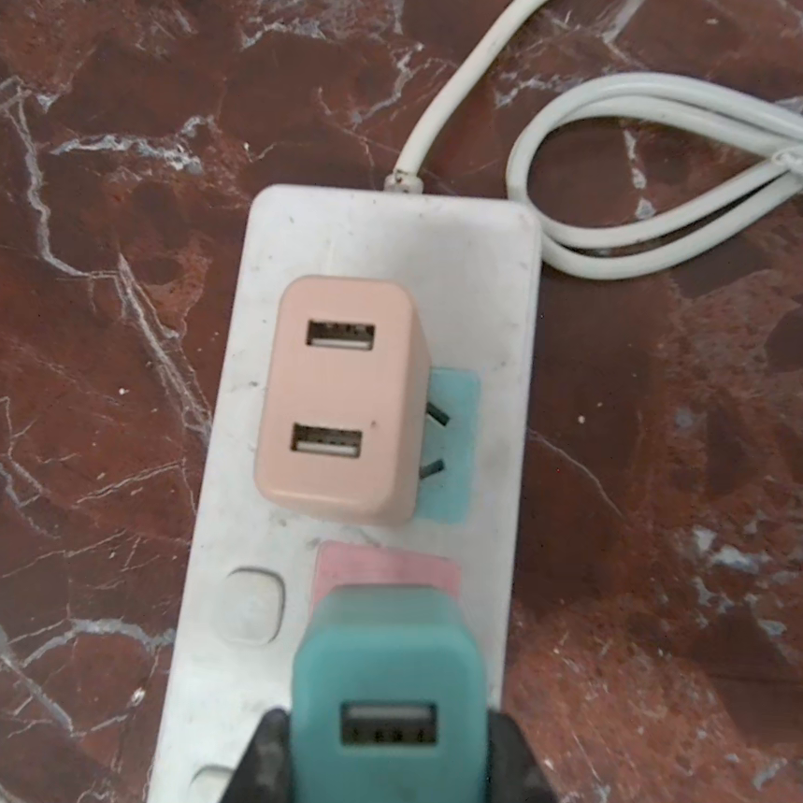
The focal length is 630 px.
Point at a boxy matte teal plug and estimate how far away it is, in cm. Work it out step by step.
Location: (387, 673)
Edges: (293, 761), (486, 761)
Apparent span = 486 − 293 = 193 px
Real span ≈ 2.5 cm
Depth = focal length × real span ÷ apparent span = 630 × 2.5 ÷ 193 = 8.2 cm
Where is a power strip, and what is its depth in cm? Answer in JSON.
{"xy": [449, 245], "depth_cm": 16.2}
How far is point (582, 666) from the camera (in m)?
0.168
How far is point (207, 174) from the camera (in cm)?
21.1
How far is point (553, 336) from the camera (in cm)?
18.5
